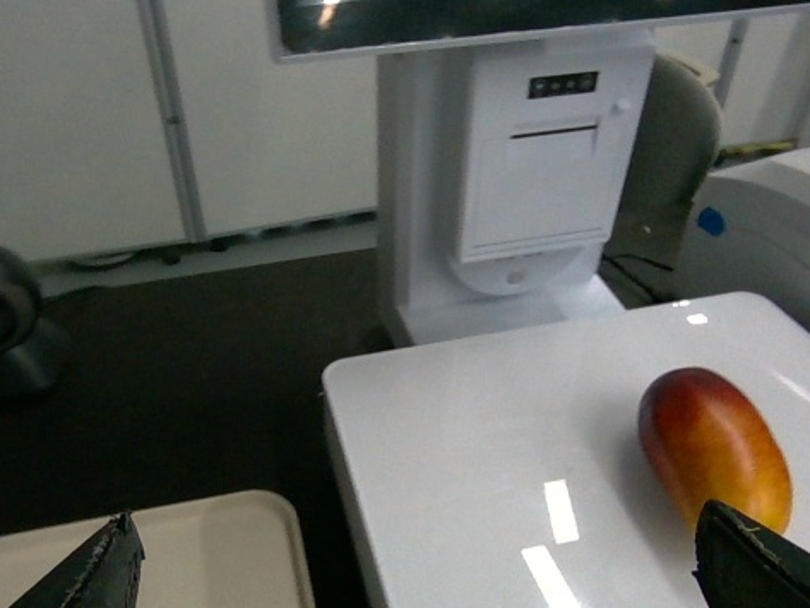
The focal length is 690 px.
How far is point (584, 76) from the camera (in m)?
0.44
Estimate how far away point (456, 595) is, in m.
0.35
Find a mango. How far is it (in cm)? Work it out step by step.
Pixel: (714, 444)
Opposite edges: (663, 487), (768, 427)
Apparent span = √((768 − 663)² + (487 − 427)²) = 121 px
Real span ≈ 6.1 cm
Distance = focal length × real span ÷ apparent span = 690 × 6.1 ÷ 121 = 34.8 cm
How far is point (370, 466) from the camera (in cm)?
41.4
